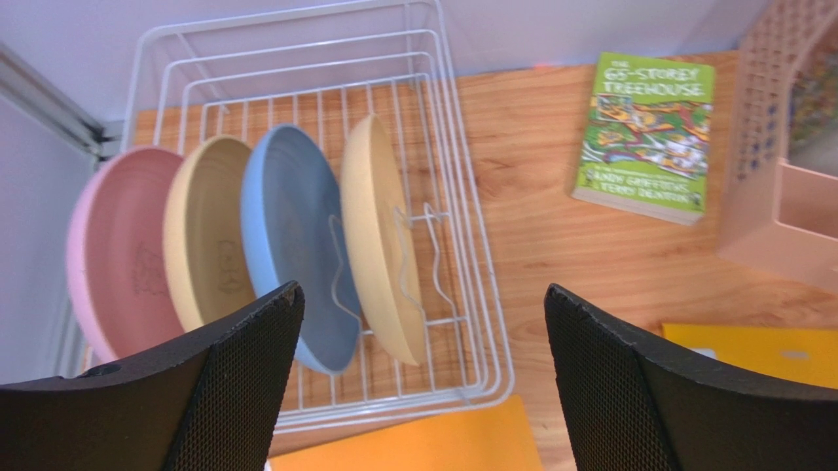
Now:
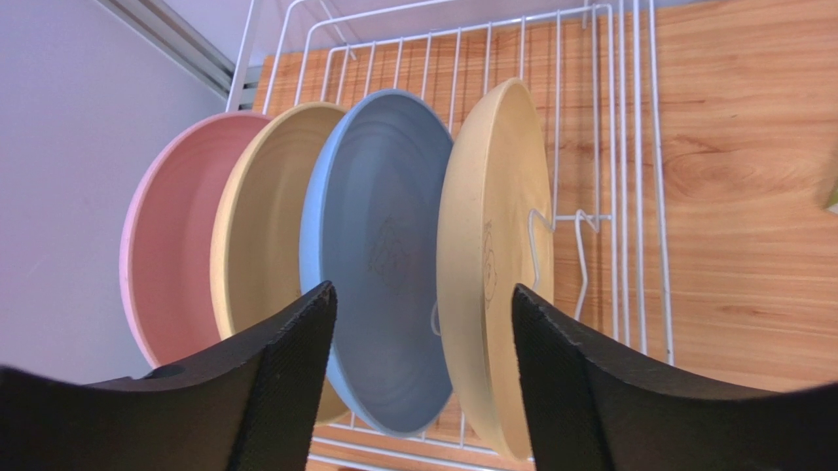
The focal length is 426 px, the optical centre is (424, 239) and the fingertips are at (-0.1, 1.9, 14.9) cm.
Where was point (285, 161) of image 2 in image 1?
[200, 181]
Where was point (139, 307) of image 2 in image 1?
[89, 298]
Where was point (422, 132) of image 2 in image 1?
[307, 160]
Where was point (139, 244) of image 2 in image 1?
[85, 247]
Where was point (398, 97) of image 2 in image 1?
[293, 130]
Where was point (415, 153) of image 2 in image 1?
[301, 175]
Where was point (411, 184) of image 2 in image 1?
[305, 196]
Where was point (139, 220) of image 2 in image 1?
[88, 228]
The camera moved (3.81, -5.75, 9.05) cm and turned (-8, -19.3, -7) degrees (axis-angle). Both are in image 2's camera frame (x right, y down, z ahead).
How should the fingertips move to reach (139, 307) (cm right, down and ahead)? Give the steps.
In image 1: (89, 298)
Lens distortion: small
Corrected for the turn = (89, 298) rotated by (8, 19.3, 7) degrees = (278, 207)
Parallax in x = 278 − 139 = 139 px
Pixels from centre = 278 − 424 = -146 px
Depth = (focal length × move right − pixels from centre × move ahead) ÷ parallax = (426 × 3.81 − (-146) × 9.05) ÷ 139 = (1623.06 − (-1321.3)) ÷ 139 = 2944.36 ÷ 139 = 21.2 cm
Right of the camera ≈ -14.4 cm
Down from the camera ≈ 3.4 cm
Offset = (right, down, depth) − fingertips = (-14.4, 3.4, 21.2) − (-0.1, 1.9, 14.9) = (-14.3, 1.5, 6.3) cm
Between the fingers? no
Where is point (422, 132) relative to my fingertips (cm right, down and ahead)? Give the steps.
In image 1: (307, 160)
Lens distortion: small
Corrected for the turn = (307, 160) rotated by (8, 19.3, 7) degrees = (466, 94)
Parallax in x = 466 − 422 = 44 px
Pixels from centre = 466 − 424 = 42 px
Depth = (focal length × move right − pixels from centre × move ahead) ÷ parallax = (426 × 3.81 − 42 × 9.05) ÷ 44 = (1623.06 − 380.1) ÷ 44 = 1242.96 ÷ 44 = 28.2 cm
Right of the camera = (x − centre x) × depth ÷ focal length = (422 − 424) × 28.2 ÷ 426 = -0.1 cm
Down from the camera = (y − centre y) × depth ÷ focal length = (132 − 239) × 28.2 ÷ 426 = -7.1 cm
Offset = (right, down, depth) − fingertips = (-0.1, -7.1, 28.2) − (-0.1, 1.9, 14.9) = (0.0, -9.0, 13.3) cm
Between the fingers? no
